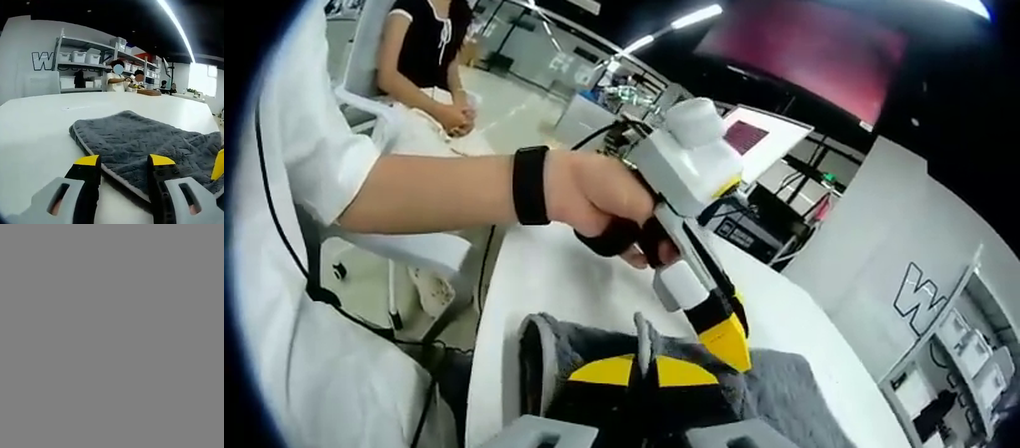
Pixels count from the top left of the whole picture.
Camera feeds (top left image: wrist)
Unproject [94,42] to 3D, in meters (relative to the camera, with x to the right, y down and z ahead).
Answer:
(-0.450, -1.582, 1.991)

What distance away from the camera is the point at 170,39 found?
253.3 cm

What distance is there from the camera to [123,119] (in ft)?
1.044

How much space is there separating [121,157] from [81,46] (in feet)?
9.165

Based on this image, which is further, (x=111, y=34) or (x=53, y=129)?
(x=111, y=34)

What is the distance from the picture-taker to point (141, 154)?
15.2 centimetres

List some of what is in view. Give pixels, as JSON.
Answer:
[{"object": "white tabletop", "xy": [27, 135]}]

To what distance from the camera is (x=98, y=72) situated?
2.954 meters

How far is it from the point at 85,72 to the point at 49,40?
1439mm

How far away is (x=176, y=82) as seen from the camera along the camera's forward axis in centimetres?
451.6

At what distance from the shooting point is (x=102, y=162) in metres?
0.133

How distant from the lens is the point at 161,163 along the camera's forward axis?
0.083 meters

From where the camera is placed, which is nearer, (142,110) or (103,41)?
(142,110)

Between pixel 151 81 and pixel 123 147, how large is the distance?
180.62 inches

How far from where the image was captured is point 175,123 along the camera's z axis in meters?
0.359

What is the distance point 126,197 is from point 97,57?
248.9 cm

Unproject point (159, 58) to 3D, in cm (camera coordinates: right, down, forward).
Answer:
(229.9, -266.5, 420.2)
